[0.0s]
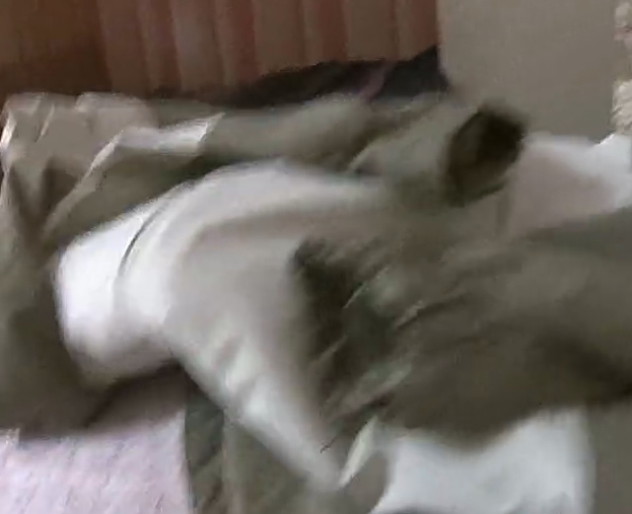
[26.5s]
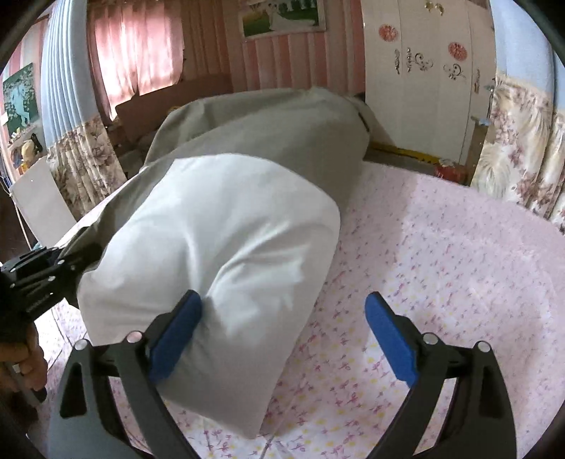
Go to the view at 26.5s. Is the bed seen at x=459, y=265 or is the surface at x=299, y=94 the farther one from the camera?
It's the surface at x=299, y=94.
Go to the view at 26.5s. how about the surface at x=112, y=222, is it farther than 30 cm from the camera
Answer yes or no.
no
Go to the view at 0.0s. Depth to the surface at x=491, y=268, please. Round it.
It's roughly 19 cm from the lens.
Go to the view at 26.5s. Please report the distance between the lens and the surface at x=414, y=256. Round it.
It's roughly 19 cm from the lens.
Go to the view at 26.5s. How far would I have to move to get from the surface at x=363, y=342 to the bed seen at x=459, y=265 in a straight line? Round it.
Just about 14 cm.
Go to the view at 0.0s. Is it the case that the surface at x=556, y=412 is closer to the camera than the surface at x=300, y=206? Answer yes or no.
yes
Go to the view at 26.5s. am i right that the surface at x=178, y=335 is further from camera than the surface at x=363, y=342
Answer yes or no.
no
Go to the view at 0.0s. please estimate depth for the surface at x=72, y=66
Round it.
I'd say 348 cm.
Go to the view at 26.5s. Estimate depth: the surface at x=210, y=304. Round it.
The depth is 11 cm.
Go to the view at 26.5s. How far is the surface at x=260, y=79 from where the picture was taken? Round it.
The depth is 274 cm.
